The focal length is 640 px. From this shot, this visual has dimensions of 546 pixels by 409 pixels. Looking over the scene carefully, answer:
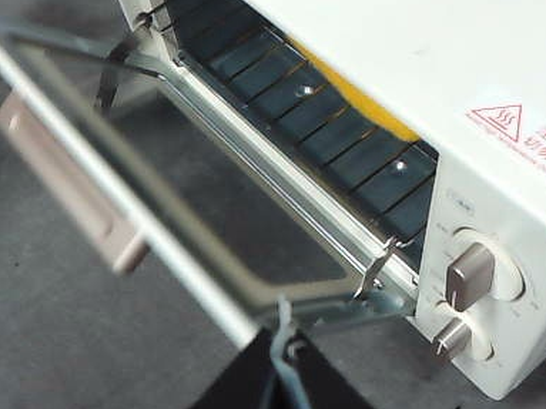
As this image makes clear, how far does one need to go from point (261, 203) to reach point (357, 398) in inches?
15.12

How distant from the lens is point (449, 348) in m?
0.314

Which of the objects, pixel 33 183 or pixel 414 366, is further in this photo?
pixel 33 183

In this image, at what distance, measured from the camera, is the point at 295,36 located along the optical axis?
287mm

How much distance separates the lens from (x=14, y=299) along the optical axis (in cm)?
45.7

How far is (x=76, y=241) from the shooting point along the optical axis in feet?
1.569

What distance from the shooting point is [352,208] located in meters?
0.409

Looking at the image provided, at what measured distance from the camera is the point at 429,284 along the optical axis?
0.326m

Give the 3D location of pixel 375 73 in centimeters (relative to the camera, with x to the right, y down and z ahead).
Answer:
(4.2, -5.4, 26.6)

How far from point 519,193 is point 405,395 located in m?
0.205

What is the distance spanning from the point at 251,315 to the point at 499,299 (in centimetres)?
10.6

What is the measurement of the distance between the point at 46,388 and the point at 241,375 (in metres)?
0.359

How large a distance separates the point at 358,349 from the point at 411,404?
0.046 meters

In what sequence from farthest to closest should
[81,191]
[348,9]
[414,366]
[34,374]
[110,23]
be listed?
[110,23] > [34,374] > [414,366] > [81,191] > [348,9]

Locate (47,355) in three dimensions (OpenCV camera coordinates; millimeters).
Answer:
(-151, 101, 432)

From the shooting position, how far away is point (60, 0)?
628 millimetres

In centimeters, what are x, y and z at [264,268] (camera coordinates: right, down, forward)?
(-0.6, 4.5, 45.0)

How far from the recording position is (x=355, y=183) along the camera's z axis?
438 mm

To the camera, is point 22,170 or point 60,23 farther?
point 60,23

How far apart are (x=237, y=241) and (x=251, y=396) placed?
368mm

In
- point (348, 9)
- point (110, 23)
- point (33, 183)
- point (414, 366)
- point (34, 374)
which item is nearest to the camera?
point (348, 9)

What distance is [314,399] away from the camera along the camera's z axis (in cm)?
9.5

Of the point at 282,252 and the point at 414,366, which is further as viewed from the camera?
the point at 282,252
